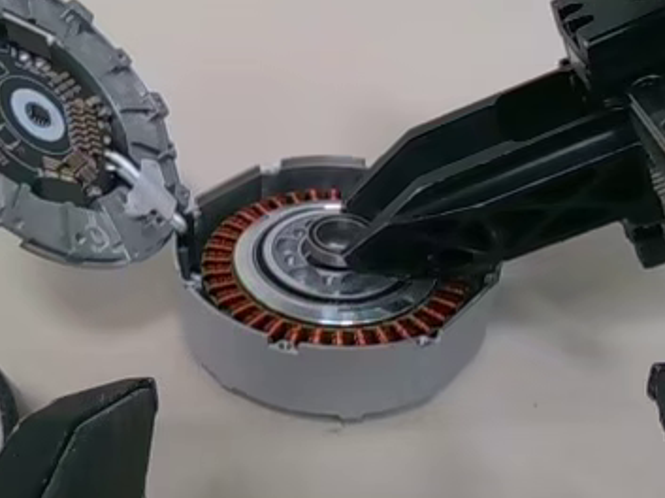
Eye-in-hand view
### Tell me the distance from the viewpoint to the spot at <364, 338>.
17.0 cm

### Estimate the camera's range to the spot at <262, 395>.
17.4 cm

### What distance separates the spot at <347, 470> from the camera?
16.5 cm

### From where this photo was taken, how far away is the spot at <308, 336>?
17.1 cm

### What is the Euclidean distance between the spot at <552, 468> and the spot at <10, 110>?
14.9 cm

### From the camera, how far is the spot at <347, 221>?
19.3 cm

